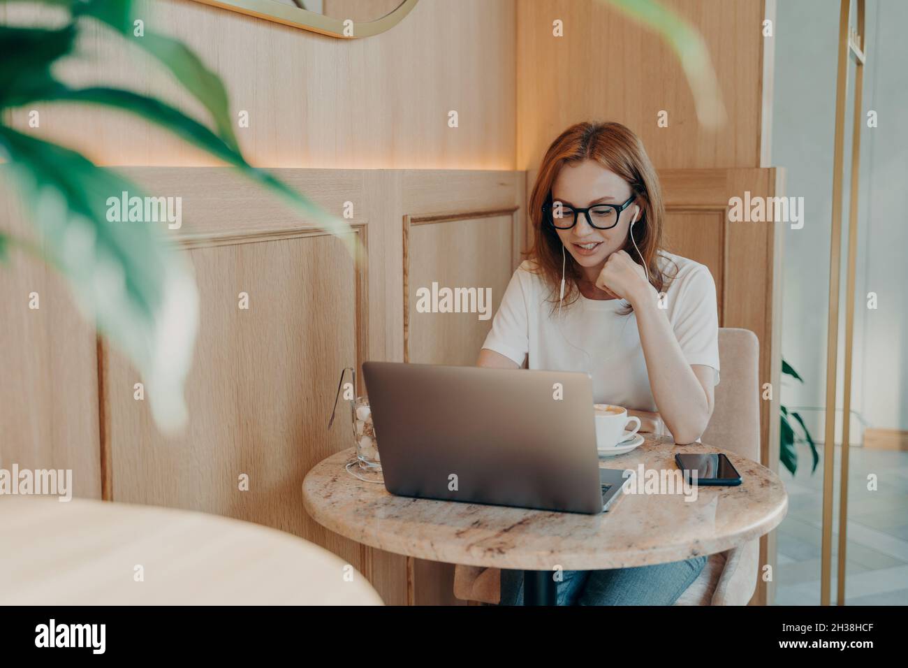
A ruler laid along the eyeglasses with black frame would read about 0.14 m.
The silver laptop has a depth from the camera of 1.69 m.
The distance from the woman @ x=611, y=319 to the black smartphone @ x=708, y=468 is 0.45 m.
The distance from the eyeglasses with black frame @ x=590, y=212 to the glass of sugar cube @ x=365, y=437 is 0.54 m.
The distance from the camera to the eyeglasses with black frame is 2.16 m.
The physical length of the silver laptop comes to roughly 0.33 m.
